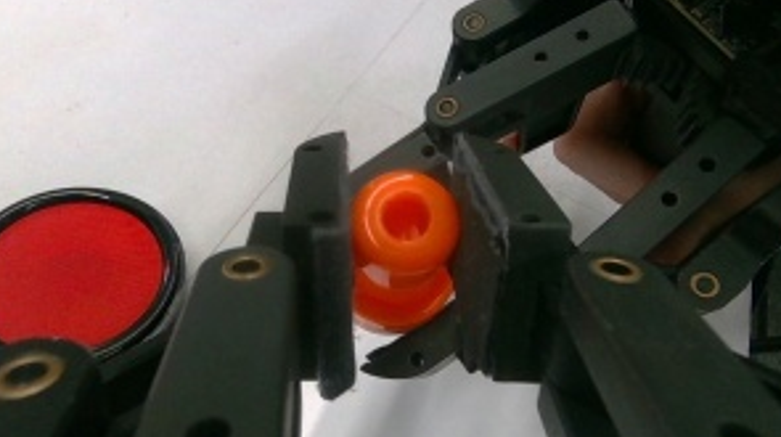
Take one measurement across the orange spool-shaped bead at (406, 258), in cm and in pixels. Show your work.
Real span ≈ 3.0 cm
Edge pixels: (406, 170), (406, 329)
Apparent span = 329 - 170 = 159 px
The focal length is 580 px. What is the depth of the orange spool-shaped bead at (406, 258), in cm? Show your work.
Depth = focal length × real span / apparent span = 580 × 3.0 / 159 = 10.9 cm
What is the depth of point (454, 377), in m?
0.20
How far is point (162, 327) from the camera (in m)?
0.18
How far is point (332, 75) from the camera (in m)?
0.28
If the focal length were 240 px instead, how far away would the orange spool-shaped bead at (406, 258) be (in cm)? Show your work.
Depth = focal length × real span / apparent span = 240 × 3.0 / 159 = 4.5 cm
